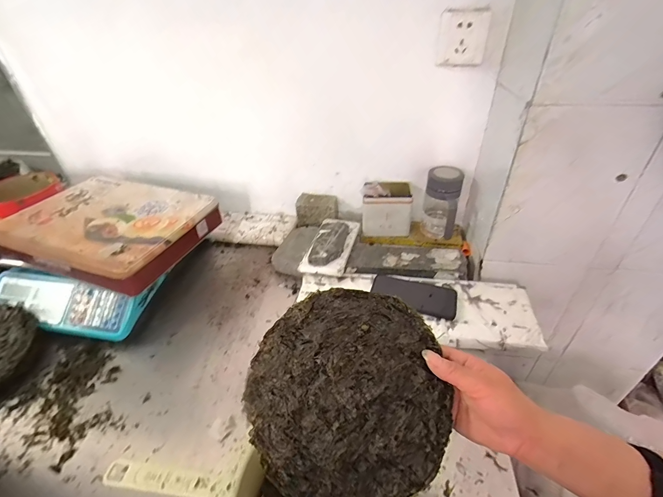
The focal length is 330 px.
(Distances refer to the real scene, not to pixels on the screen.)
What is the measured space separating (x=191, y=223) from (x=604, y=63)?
723mm

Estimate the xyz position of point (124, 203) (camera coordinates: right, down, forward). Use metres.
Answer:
(-0.479, -0.105, 0.757)

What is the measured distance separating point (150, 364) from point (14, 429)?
0.662 feet

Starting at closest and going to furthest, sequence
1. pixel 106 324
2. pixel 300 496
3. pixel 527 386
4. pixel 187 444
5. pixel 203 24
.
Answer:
pixel 300 496 < pixel 187 444 < pixel 106 324 < pixel 203 24 < pixel 527 386

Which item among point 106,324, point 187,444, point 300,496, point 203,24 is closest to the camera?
point 300,496

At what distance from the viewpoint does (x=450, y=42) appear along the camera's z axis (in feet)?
2.119

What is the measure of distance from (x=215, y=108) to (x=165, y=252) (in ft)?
1.388

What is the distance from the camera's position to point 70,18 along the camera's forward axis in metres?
0.779

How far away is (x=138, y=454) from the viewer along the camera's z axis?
1.562ft

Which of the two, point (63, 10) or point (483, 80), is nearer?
point (483, 80)

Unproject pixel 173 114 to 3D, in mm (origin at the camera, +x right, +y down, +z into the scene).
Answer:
(-422, -358, 872)

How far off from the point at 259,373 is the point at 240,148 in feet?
2.304

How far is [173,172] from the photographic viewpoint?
0.950 m

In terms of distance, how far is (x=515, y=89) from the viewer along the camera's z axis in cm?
59.1

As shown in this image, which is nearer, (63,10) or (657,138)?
(657,138)

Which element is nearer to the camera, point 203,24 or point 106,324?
point 106,324

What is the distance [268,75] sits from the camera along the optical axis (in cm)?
76.5

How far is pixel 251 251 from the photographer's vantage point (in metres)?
0.873

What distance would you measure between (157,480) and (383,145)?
761 millimetres

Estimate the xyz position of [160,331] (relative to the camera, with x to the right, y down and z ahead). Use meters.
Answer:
(-0.346, 0.167, 0.662)

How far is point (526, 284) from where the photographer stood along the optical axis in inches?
28.38

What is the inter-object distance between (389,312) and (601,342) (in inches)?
30.60

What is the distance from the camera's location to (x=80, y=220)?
68.7 cm
